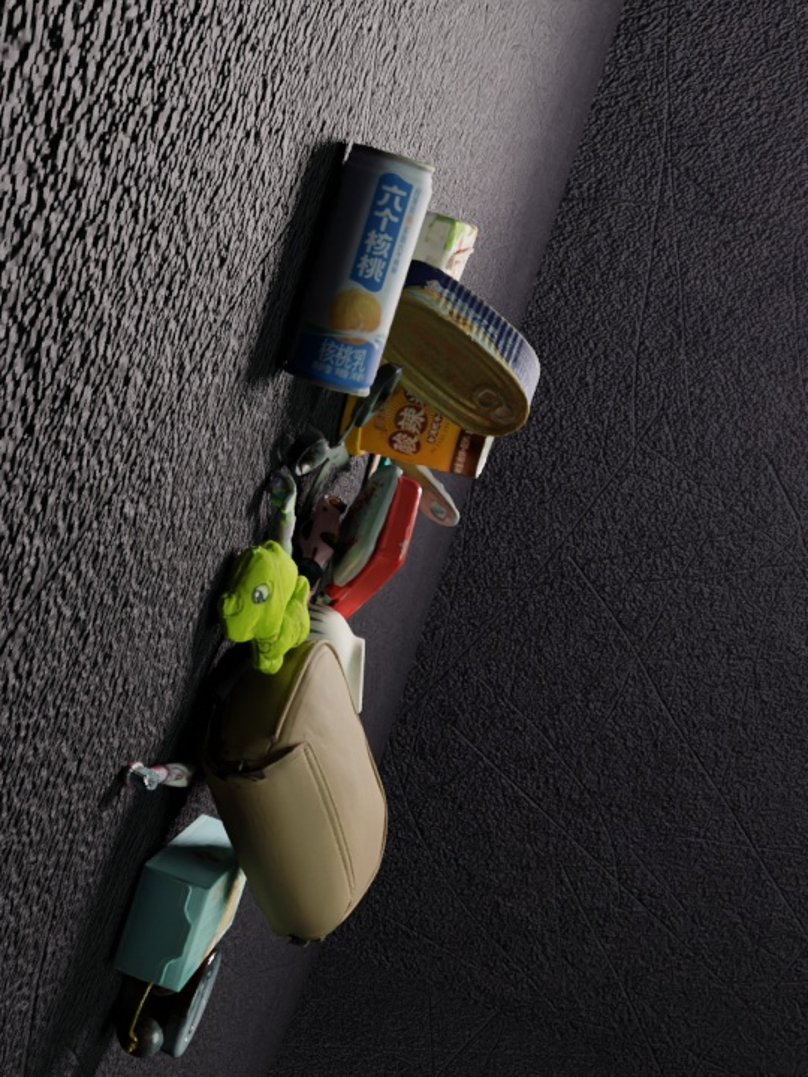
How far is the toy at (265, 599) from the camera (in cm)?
87.8
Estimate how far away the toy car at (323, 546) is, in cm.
104.6
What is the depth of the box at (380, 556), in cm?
107.7
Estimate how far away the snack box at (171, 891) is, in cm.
97.4
